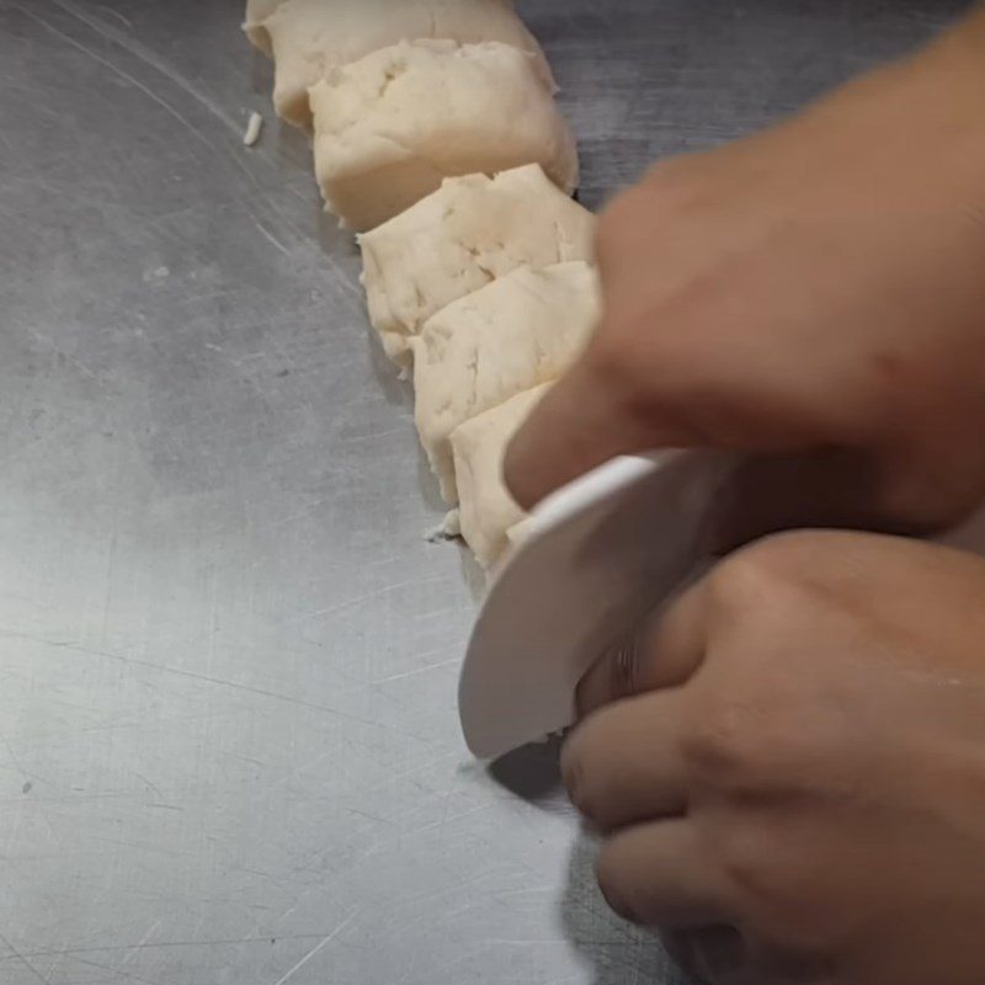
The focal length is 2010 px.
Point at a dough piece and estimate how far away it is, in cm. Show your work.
Location: (431, 124)
Edges: (315, 147), (554, 102)
Span in the image = sqrt((554 - 315)^2 + (147 - 102)^2) = 243 px
True span ≈ 5.8 cm
Depth = focal length * true span / span in the image = 2010 * 5.8 / 243 = 48.0 cm
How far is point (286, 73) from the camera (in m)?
0.501
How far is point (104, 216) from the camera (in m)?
0.521
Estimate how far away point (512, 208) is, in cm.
46.5
